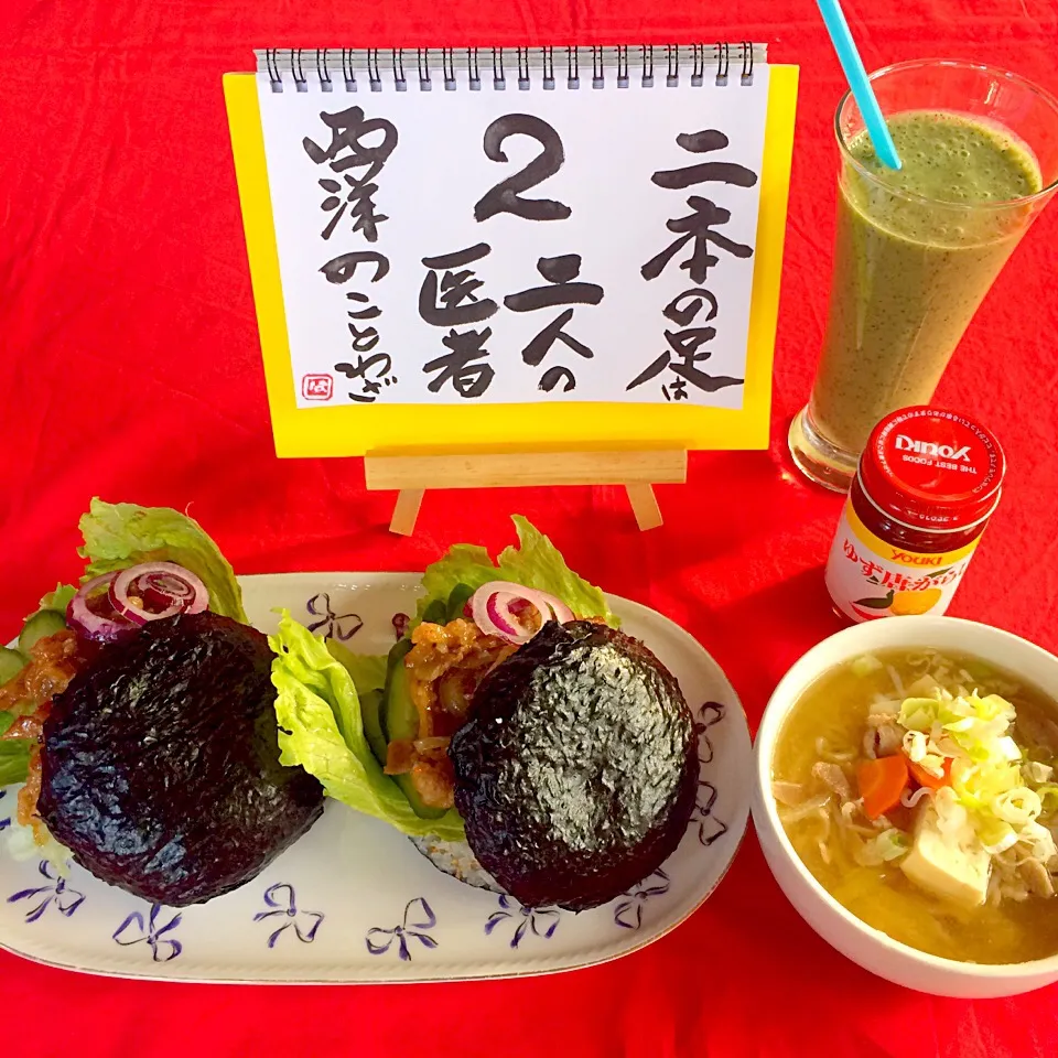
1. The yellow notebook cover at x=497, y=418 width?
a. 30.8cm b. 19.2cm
b
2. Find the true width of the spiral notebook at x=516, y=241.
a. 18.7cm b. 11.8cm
a
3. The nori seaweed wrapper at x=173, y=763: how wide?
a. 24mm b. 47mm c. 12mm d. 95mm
d
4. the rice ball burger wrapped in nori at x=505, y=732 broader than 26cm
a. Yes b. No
b
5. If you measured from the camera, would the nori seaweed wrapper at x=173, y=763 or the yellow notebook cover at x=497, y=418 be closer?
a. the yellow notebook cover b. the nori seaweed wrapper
b
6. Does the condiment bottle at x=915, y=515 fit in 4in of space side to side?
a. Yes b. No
a
